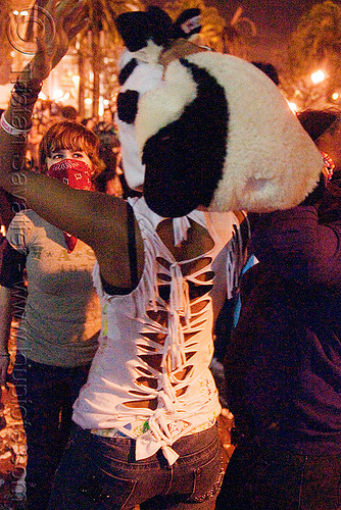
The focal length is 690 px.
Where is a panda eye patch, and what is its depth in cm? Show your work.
Pixel: (128, 106)
Edges: (127, 122), (129, 90)
Size in pixels = √((129 - 127)² + (122 - 90)²) = 32 px
True size ≈ 5.6 cm
Distance = focal length · true size / size in pixels = 690 · 5.6 / 32 = 120.7 cm
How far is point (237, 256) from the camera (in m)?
1.383
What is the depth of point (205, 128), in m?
1.086
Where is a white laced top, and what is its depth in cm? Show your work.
Pixel: (159, 341)
Edges: (137, 457), (196, 212)
Size in pixels = √((196 - 137)² + (457 - 212)²) = 252 px
True size ≈ 48.9 cm
Distance = focal length · true size / size in pixels = 690 · 48.9 / 252 = 133.9 cm
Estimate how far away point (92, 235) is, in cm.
123.8
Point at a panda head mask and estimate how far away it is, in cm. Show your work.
Pixel: (220, 139)
Edges: (138, 96), (313, 186)
Size in pixels = √((313 - 138)² + (186 - 96)²) = 197 px
True size ≈ 31.0 cm
Distance = focal length · true size / size in pixels = 690 · 31.0 / 197 = 108.6 cm
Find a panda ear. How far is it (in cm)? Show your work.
Pixel: (144, 28)
Edges: (118, 31), (171, 24)
Size in pixels = √((171 - 118)² + (31 - 24)²) = 53 px
True size ≈ 9.2 cm
Distance = focal length · true size / size in pixels = 690 · 9.2 / 53 = 119.8 cm
